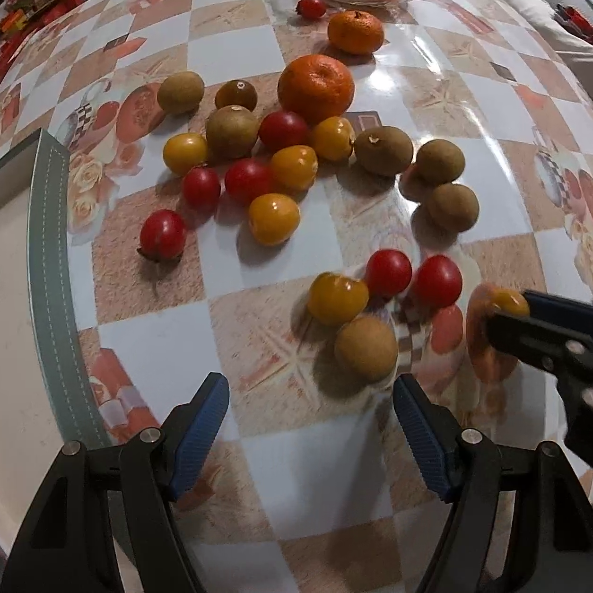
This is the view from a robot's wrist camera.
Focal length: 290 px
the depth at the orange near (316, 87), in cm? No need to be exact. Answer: 11 cm
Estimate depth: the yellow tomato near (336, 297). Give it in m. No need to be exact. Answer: 0.11 m
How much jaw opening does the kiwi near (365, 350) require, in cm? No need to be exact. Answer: 3 cm
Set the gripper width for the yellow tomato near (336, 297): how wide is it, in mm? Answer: 23 mm
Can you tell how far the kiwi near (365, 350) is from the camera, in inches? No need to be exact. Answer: 4 in
